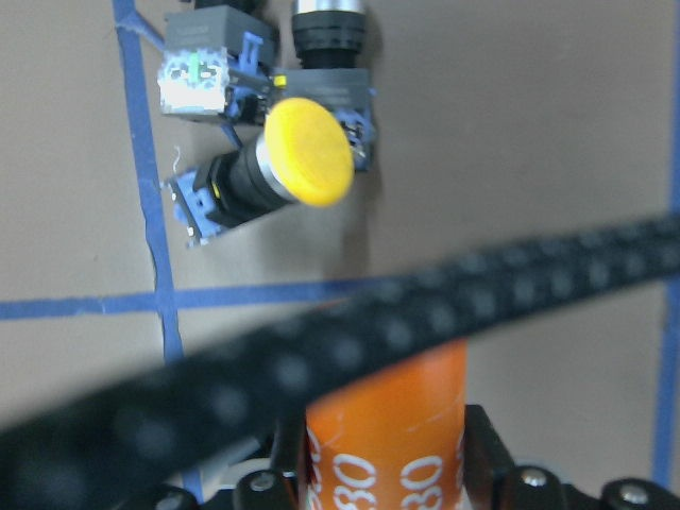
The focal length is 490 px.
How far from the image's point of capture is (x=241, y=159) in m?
0.18

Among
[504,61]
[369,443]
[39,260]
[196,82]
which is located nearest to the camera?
[369,443]

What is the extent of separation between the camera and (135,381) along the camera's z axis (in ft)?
0.38

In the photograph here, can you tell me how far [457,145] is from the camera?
0.729 ft

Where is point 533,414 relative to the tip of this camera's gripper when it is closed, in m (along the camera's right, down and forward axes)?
(0.083, 0.021, 0.086)

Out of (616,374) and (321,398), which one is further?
(616,374)

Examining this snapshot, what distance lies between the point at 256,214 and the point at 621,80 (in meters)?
0.17

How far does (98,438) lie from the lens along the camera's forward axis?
101mm

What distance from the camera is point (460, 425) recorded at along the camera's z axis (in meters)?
0.13

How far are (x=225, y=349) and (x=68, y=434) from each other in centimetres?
3.7

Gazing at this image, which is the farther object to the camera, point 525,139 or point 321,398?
point 525,139

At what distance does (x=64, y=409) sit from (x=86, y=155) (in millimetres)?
156

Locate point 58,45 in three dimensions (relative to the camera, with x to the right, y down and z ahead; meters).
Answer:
(-0.127, -0.095, 0.220)

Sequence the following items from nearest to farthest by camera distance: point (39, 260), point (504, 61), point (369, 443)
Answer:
1. point (369, 443)
2. point (504, 61)
3. point (39, 260)

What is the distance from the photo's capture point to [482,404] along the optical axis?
0.806ft

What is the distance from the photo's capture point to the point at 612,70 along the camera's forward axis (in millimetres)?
214

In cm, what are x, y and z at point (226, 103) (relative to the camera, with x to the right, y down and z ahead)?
(-4.4, -5.8, 18.7)

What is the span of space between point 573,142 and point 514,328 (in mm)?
90

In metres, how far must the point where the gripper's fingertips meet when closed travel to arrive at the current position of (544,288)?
0.09

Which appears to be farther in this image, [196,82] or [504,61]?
[504,61]

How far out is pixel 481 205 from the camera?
227 mm

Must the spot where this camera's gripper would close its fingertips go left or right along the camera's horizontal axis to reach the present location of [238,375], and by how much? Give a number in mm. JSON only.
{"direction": "left", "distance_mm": 37}

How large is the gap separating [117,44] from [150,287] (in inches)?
4.41

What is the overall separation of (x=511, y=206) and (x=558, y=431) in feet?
0.38

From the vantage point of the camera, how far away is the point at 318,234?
0.23 meters

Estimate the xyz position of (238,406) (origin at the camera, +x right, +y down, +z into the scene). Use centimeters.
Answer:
(-2.4, 3.4, 11.4)

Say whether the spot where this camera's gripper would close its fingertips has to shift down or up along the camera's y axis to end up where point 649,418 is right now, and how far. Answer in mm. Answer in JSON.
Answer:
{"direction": "down", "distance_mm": 23}
